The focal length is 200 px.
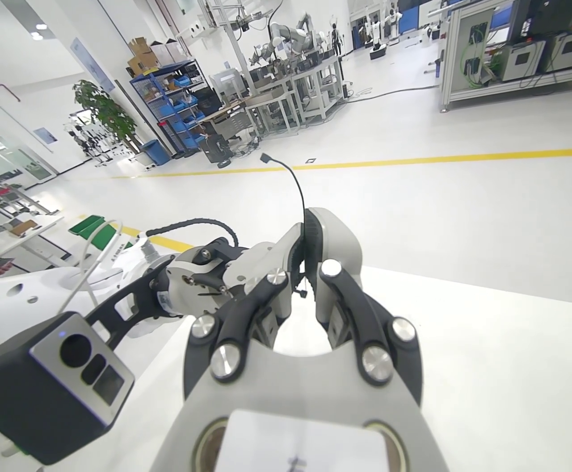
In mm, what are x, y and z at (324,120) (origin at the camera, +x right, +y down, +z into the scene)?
(396, -1909, 3750)

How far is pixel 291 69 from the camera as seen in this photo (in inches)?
140.86

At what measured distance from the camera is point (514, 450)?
230mm

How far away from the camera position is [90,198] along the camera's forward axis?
179.33 inches

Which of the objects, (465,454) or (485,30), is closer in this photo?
(465,454)

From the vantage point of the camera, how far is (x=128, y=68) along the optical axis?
4.270 metres

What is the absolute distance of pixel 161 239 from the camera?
2.324 meters

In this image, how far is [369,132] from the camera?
8.976 feet

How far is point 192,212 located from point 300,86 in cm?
302.6

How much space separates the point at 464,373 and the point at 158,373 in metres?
0.572

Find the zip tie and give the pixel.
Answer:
(299,190)

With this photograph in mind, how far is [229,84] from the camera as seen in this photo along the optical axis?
3787 mm

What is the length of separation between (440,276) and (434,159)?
1.249 metres

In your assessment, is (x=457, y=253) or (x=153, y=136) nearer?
(x=457, y=253)

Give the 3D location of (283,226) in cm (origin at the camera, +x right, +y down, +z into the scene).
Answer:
(-17.4, 4.9, 181.1)

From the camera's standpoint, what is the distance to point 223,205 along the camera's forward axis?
2496mm

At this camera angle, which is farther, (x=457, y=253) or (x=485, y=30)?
(x=485, y=30)

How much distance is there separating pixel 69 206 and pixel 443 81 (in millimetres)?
7241
